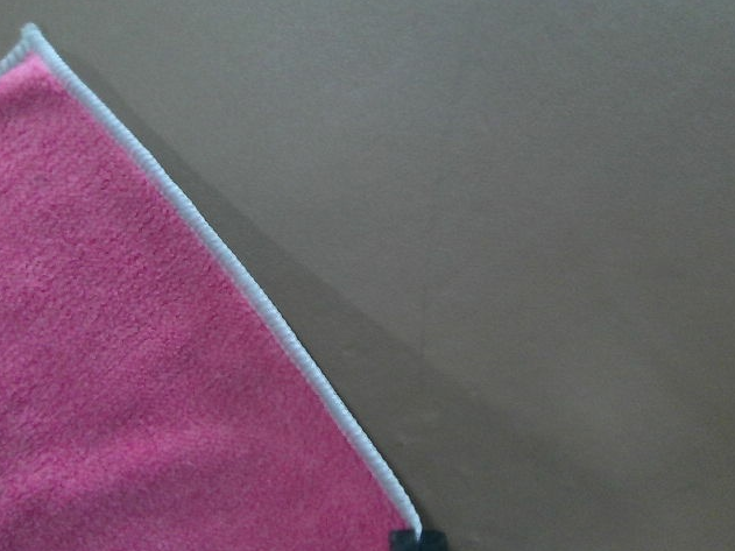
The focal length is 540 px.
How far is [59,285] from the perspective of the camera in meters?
0.197

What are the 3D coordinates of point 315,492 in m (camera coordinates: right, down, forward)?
(-0.018, 0.074, 0.185)

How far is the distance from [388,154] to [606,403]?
0.110 metres

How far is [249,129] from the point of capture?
0.625 feet

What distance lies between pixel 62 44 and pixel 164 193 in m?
0.070

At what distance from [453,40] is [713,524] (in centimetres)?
18.0

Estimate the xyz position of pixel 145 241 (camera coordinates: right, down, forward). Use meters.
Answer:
(-0.080, -0.012, 0.194)

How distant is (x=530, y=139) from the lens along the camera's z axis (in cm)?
17.7

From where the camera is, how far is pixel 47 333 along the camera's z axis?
0.197 meters

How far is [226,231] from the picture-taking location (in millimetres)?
192

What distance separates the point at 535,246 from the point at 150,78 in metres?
0.149

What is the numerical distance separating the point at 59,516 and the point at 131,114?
14.6 cm

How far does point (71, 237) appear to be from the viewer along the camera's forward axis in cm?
19.7

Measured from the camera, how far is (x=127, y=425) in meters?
0.191

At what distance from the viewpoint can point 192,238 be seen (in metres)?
0.192

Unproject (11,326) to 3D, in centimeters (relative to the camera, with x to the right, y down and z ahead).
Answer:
(-13.1, 1.9, 19.9)

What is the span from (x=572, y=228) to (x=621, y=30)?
0.215 ft

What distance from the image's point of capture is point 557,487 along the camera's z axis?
17.8cm
